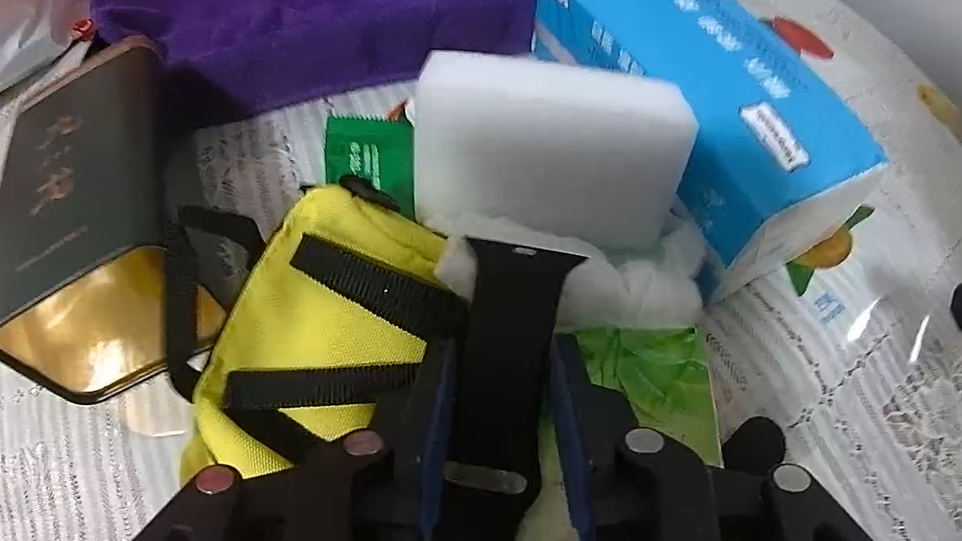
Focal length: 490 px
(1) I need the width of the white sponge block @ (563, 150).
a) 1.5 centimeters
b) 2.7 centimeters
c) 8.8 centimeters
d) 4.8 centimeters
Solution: d) 4.8 centimeters
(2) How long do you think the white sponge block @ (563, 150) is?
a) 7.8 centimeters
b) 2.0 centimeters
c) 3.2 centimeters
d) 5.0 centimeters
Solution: a) 7.8 centimeters
